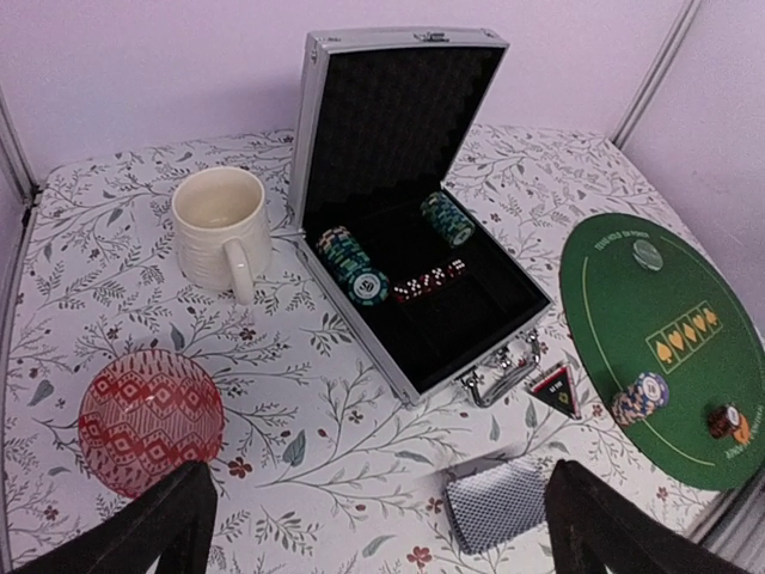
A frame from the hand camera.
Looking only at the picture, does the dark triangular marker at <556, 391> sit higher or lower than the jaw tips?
higher
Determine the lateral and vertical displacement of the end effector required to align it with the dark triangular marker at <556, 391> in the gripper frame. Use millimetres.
183 mm right / 183 mm down
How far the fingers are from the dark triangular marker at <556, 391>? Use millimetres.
353 mm
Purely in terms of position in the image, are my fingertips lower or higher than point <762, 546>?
higher
